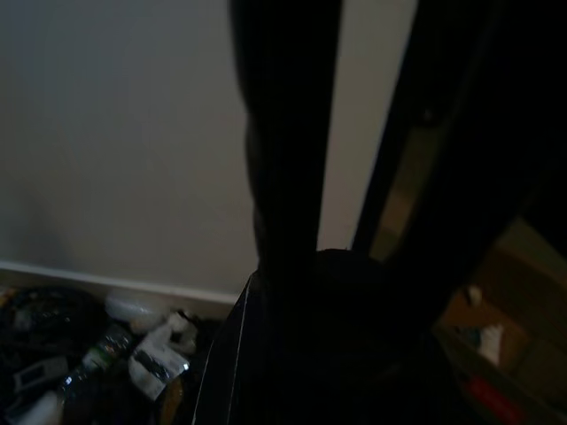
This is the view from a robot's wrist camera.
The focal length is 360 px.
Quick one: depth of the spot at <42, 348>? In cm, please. 73.9 centimetres
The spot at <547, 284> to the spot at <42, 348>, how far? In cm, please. 109.3 centimetres
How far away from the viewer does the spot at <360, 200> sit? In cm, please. 55.3 centimetres
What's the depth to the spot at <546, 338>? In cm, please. 83.4 centimetres
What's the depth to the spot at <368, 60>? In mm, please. 410 millimetres
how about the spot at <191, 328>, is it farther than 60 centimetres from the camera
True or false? True
